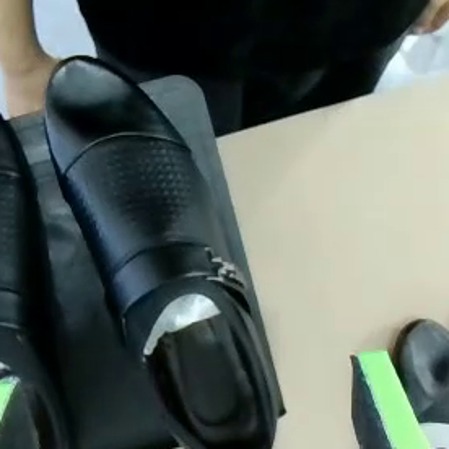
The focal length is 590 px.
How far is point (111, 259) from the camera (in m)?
0.329
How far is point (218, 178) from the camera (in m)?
0.397
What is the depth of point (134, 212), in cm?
33.1
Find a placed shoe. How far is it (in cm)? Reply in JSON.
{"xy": [137, 192], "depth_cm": 33.6}
